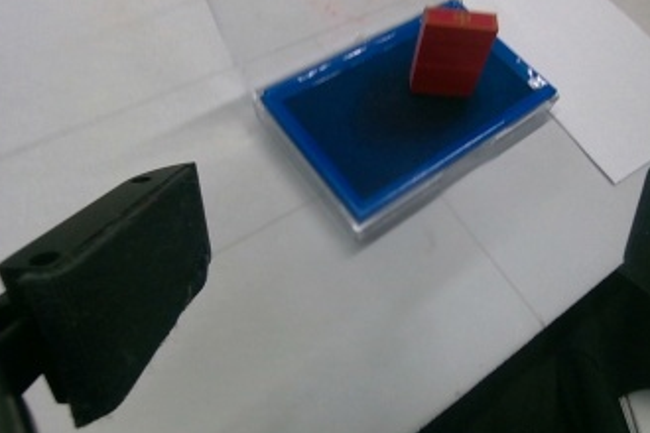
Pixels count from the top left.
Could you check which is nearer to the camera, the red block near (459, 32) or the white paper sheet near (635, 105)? The red block is nearer the lens.
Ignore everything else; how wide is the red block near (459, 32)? Something like 0.033 m.
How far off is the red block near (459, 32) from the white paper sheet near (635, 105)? Roughly 0.134 m in a straight line.
